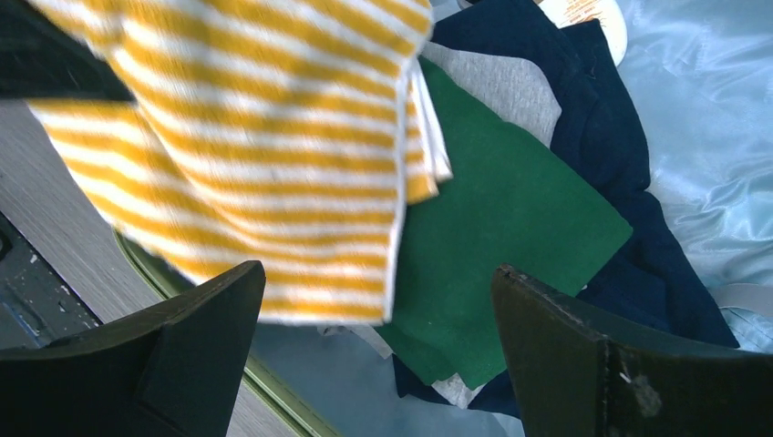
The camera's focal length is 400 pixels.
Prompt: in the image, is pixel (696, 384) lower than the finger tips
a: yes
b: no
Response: a

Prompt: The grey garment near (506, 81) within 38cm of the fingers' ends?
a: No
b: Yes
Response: b

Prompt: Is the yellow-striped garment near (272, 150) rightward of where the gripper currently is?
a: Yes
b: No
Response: b

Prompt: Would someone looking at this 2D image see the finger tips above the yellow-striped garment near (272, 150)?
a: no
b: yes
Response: a

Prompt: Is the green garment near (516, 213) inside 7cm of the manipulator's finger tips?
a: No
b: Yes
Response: a

